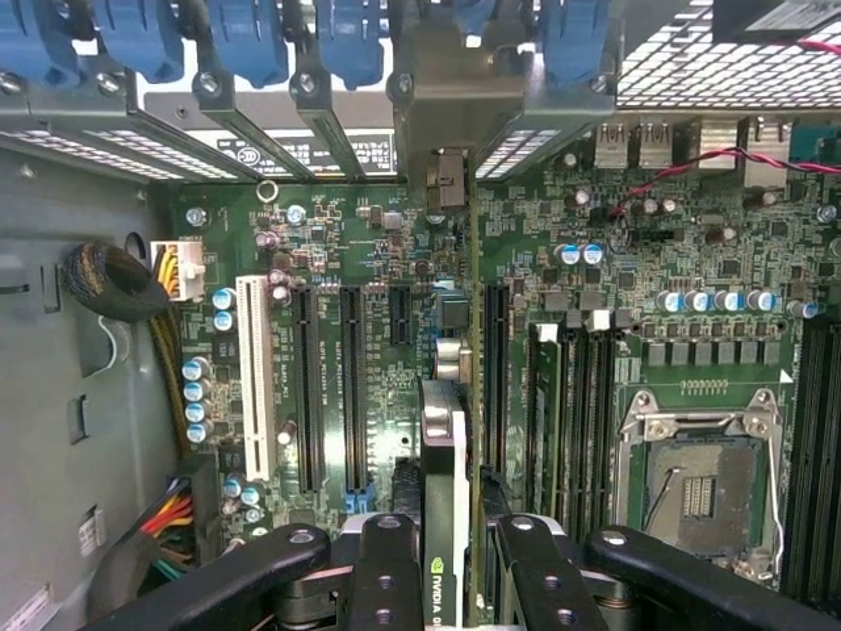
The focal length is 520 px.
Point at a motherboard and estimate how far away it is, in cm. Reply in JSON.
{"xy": [637, 335], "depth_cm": 22.8}
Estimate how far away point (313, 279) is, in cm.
22.1
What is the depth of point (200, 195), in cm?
21.5
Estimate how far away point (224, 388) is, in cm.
22.4
